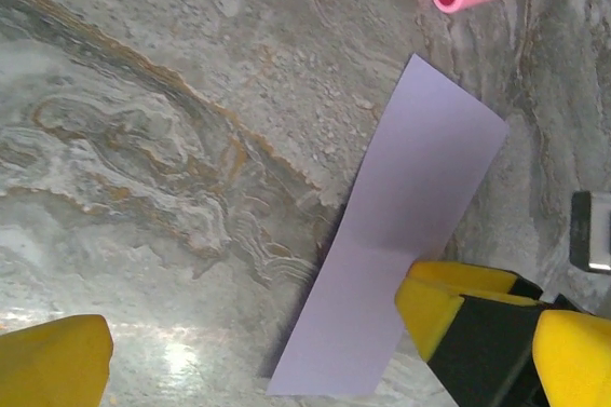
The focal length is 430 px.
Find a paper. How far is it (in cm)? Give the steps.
Location: (436, 141)
Edges: (309, 394), (462, 89)
Apparent size = √((462 − 309)² + (394 − 89)²) = 341 px
Real size ≈ 20.3 cm
Distance = focal length × real size ÷ apparent size = 430 × 20.3 ÷ 341 = 25.6 cm
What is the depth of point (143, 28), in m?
0.15
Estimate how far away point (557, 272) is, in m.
0.40
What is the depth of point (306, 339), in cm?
23.6
